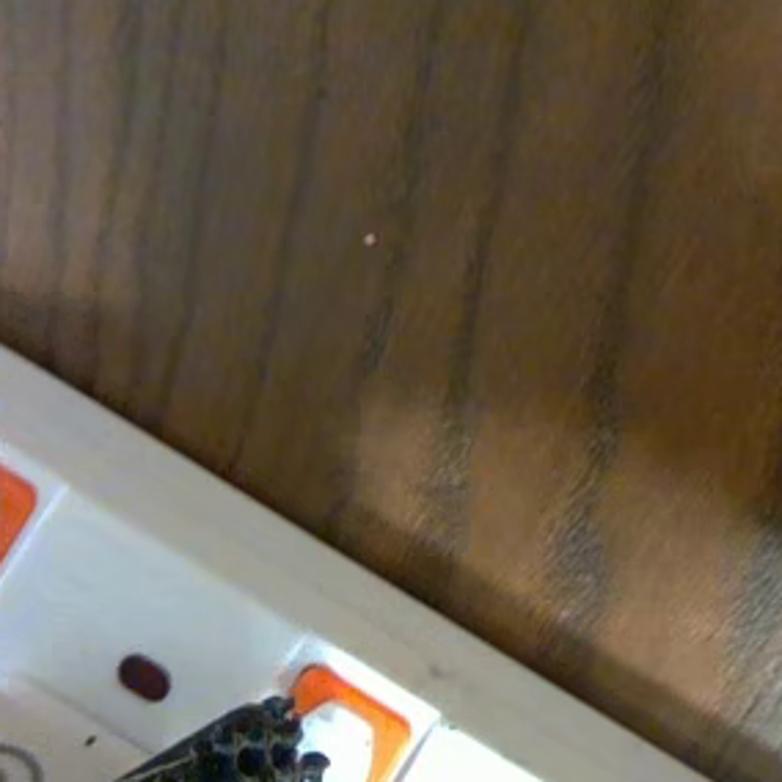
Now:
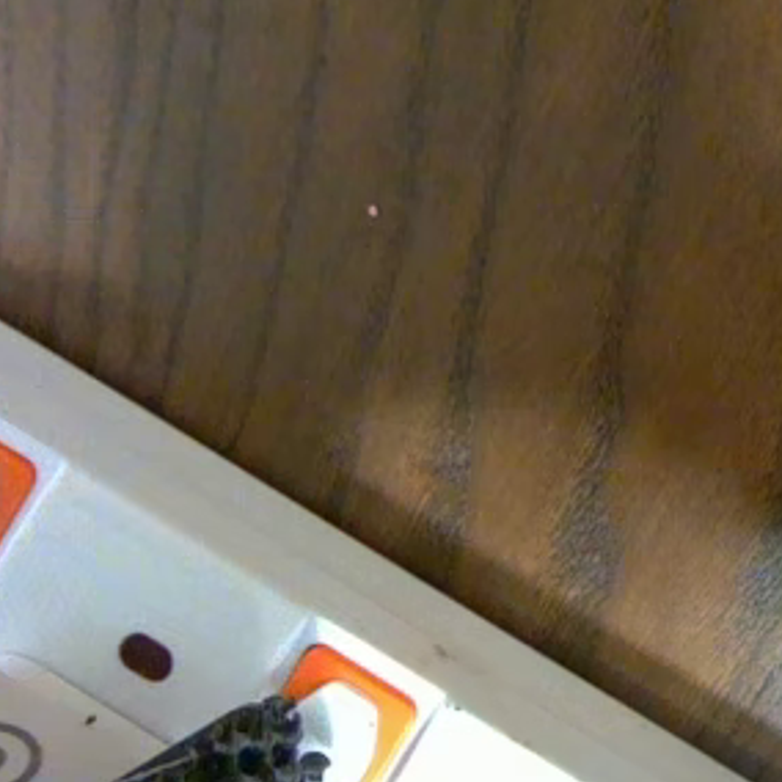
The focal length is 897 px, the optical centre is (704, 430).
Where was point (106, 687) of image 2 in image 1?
[104, 707]
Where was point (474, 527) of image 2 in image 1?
[468, 548]
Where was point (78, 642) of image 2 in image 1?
[77, 664]
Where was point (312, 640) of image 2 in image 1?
[309, 660]
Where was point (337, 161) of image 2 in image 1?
[335, 190]
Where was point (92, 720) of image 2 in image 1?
[91, 741]
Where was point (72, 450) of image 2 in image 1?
[73, 473]
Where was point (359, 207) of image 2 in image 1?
[356, 236]
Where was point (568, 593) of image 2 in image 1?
[560, 613]
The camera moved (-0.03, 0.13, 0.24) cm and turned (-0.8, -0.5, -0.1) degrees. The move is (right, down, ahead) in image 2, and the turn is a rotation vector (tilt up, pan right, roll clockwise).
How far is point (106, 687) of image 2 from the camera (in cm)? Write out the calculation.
Same point in image 1: (104, 707)
Lens distortion: too large to triangulate
Depth by eye ≈ 10.5 cm
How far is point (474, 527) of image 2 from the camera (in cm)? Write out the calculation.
Same point in image 1: (468, 548)
Lens distortion: small
Corrected for the turn = (468, 548) rotated by (0.8, 0.5, 0.1) degrees = (477, 535)
Shift in y = 535 - 527 = 8 px, too small to triangulate
Depth by eye ≈ 11.8 cm
